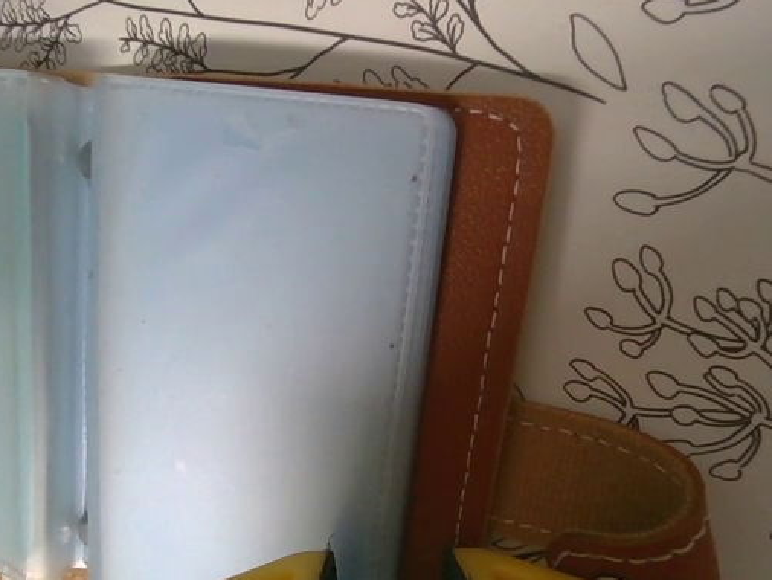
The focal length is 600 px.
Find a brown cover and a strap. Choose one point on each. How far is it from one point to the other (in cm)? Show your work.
Brown cover: at (492, 287), depth ≈ 8.1 cm
Strap: at (595, 495), depth ≈ 8.4 cm
Gap across the image ≈ 3.3 cm
Depth gap = 8.4 - 8.1 = 0.3 cm
Total distance = √(gap across the image² + depth gap²) = √(3.3² + 0.3²) = 3.3 cm
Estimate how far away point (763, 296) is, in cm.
7.3
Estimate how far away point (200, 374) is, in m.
0.096
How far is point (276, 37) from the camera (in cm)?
9.2
